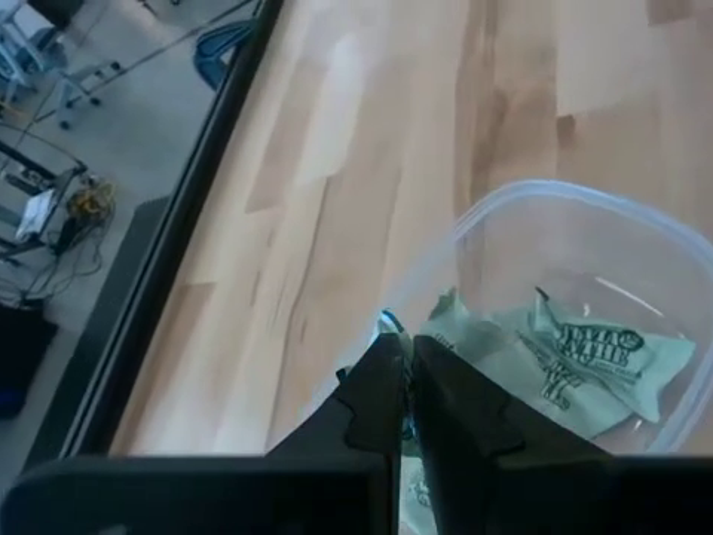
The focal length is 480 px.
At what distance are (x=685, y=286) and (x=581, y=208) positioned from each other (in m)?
0.053

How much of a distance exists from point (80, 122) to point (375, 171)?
13.386 feet

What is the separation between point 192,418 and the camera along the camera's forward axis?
27.9cm

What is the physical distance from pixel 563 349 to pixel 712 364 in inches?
1.81

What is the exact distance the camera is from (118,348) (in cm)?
32.7

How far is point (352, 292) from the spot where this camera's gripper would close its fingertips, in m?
0.150

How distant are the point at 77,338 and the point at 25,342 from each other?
26.5cm

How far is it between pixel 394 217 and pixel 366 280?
39mm

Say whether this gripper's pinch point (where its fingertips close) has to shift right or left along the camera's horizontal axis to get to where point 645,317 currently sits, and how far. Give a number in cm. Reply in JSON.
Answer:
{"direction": "right", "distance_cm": 9.4}

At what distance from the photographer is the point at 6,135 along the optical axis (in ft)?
10.991

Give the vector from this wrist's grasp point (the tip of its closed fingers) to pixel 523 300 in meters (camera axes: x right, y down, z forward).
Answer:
(0.059, -0.006, 0.094)

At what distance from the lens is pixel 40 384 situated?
212.1 cm

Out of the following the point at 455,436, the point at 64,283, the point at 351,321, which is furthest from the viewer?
the point at 64,283

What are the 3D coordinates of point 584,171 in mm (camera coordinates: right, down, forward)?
(103, -43, 216)

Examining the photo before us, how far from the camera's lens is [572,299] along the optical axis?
0.192m

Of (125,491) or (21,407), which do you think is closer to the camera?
(125,491)

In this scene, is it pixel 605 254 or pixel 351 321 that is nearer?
pixel 605 254

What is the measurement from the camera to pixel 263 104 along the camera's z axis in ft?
1.361

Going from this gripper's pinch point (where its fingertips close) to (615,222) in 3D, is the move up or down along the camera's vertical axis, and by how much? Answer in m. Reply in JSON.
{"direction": "up", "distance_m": 0.039}

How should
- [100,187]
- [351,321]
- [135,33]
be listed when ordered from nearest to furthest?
[351,321]
[100,187]
[135,33]

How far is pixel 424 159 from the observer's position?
27.6cm

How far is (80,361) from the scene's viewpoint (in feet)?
6.666

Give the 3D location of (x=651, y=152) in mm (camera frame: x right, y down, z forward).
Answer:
(126, -49, 203)

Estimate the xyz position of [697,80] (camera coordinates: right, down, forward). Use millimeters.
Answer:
(149, -81, 206)

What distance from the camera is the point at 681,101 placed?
0.677 ft

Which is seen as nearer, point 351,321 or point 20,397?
point 351,321

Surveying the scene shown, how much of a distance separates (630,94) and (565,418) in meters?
0.155
